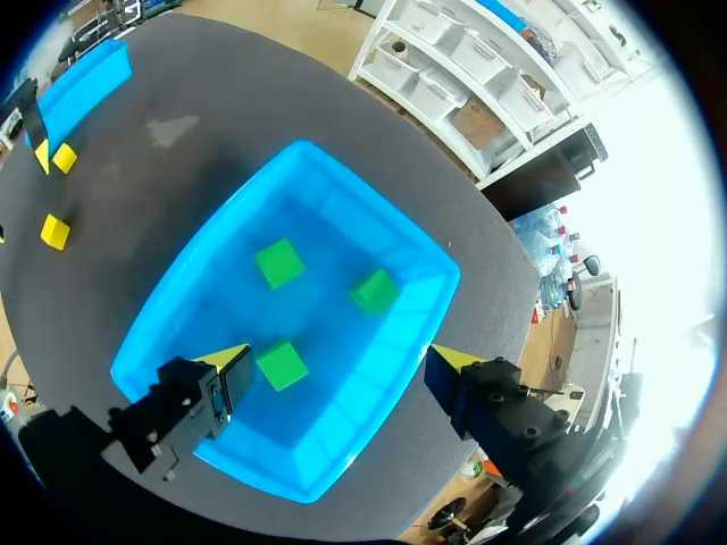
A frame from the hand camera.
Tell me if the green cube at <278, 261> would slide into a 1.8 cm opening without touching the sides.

no

